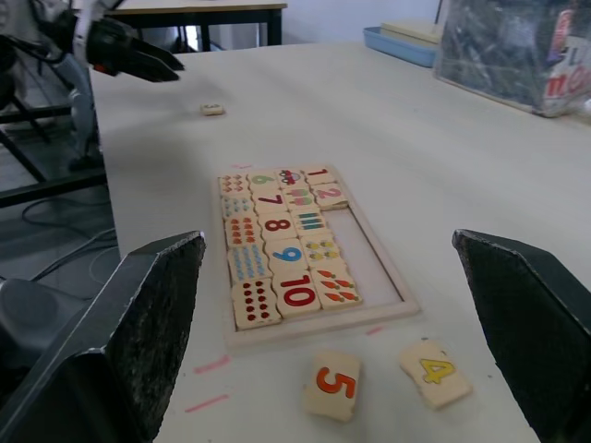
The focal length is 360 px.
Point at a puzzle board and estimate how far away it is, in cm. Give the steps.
Position in the image: (305, 262)
Opposite edges: (217, 262), (376, 237)
Span in the image = sqrt((376 - 217)**2 + (262 - 237)**2) = 161 px
True span ~ 12.7 cm
Depth = focal length * true span / span in the image = 360 * 12.7 / 161 = 28.4 cm
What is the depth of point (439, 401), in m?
0.188
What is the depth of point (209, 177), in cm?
36.6
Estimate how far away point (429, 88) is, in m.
0.613
